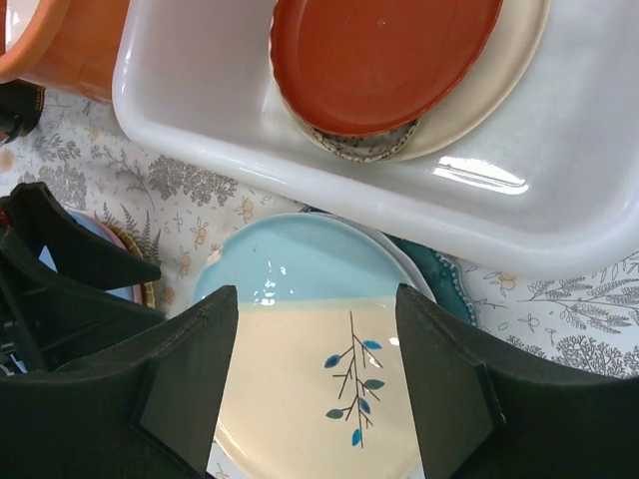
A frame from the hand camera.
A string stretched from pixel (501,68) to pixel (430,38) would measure 53 mm.
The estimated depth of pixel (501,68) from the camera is 264 mm.
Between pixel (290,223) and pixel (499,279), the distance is 153 mm.
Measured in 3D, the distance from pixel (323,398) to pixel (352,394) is 23 mm.
